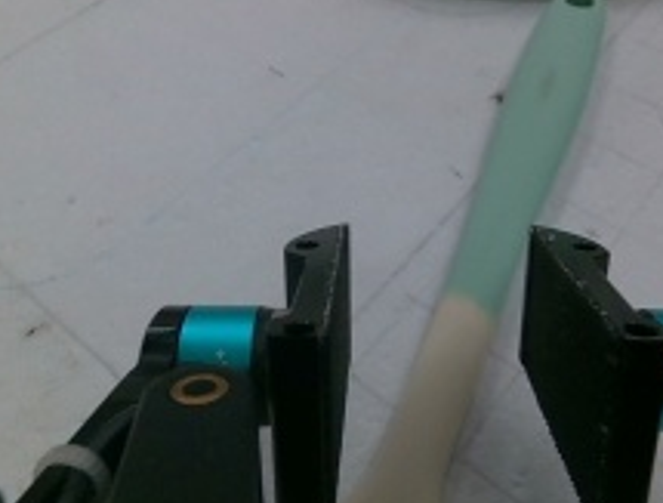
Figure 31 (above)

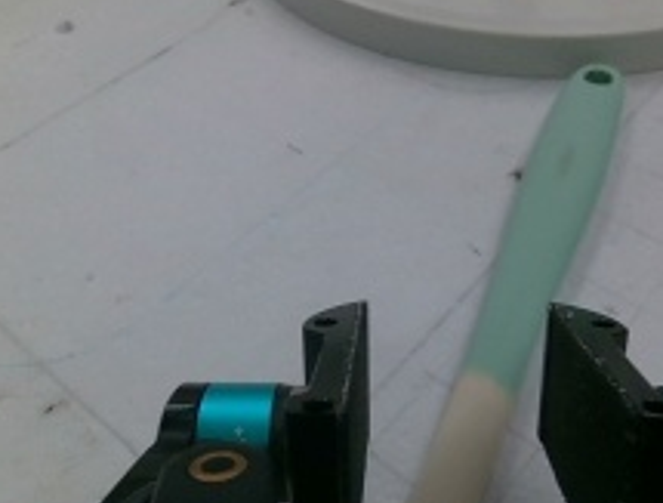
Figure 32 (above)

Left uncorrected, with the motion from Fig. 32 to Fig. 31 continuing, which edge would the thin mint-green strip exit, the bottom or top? Top
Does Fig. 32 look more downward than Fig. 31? No
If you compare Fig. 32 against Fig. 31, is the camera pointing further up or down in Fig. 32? Up
